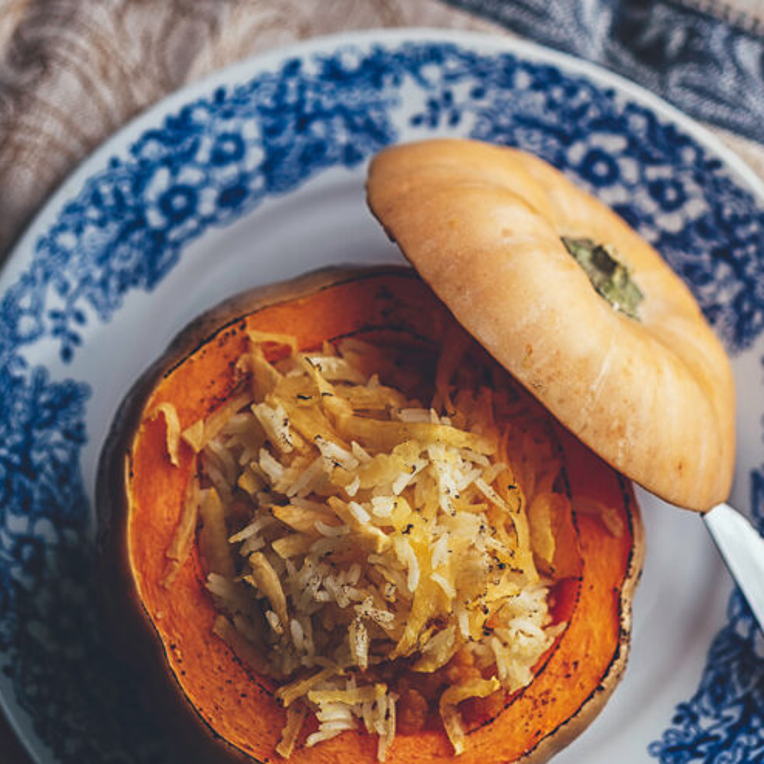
The span of the hollowed pumpkin located at column 246, row 696 from edge to edge is 0.135 metres.
In reality, the shredded rice filling is 0.106 metres wide.
The physical length of the pumpkin lid comes to roughly 0.118 metres.
